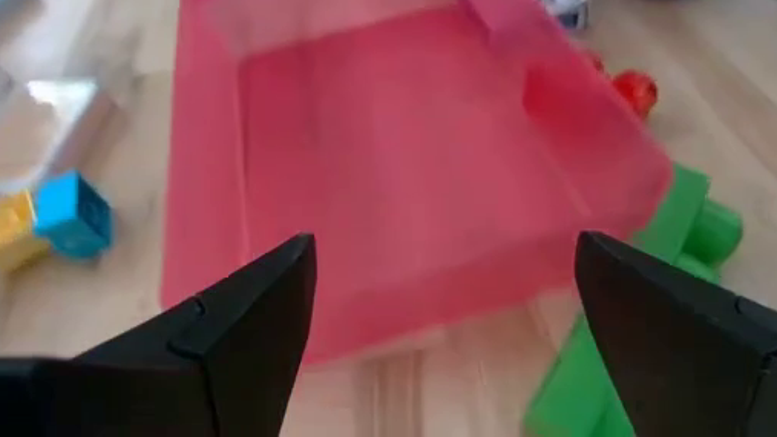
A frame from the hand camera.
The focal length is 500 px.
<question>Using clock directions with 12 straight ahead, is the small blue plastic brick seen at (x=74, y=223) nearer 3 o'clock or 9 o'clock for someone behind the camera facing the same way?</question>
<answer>9 o'clock</answer>
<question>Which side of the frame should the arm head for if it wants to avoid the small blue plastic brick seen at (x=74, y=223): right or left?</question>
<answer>Right</answer>
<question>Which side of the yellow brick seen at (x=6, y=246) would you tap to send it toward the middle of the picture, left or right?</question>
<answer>Left</answer>
